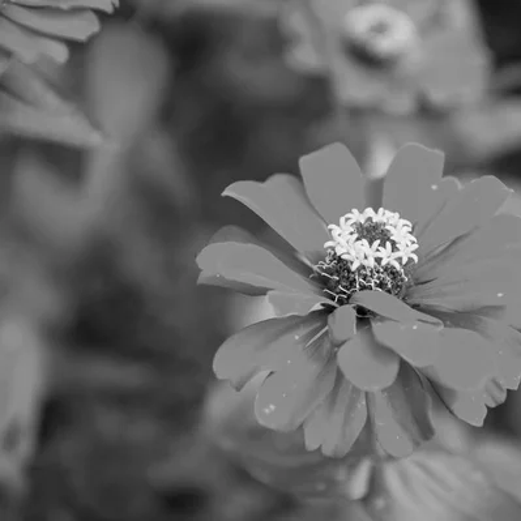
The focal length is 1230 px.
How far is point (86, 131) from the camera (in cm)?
23.4
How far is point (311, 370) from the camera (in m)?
0.206
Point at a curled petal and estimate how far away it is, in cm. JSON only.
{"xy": [248, 268], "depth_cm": 20.6}
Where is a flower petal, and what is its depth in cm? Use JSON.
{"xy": [485, 284], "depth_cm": 21.2}
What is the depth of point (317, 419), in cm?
20.3
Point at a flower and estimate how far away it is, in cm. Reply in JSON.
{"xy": [378, 300], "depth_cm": 20.8}
